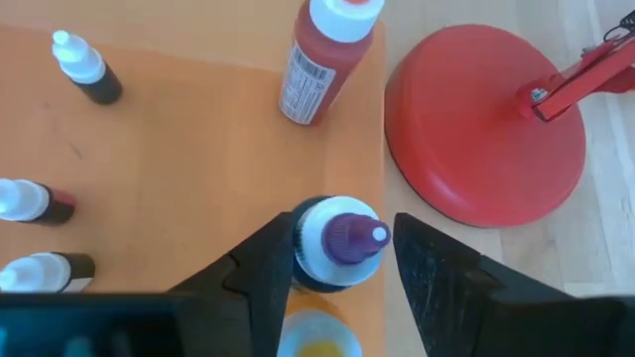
Using column numbers that increase to the right, is the column of the red lamp at pixel [487, 129] the smaller number compared with the purple-capped bottle at pixel [346, 241]? Answer in JSON.
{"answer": "no"}

If pixel size alone were used to judge real size, would that method overestimate or underestimate the purple-capped bottle at pixel [346, 241] relative to the red lamp at pixel [487, 129]? Answer in JSON.
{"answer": "overestimate"}

If the purple-capped bottle at pixel [346, 241] stays put and the red lamp at pixel [487, 129] is nudged sideways toward it, is the red lamp at pixel [487, 129] nudged right or left? Answer in JSON.
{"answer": "left"}

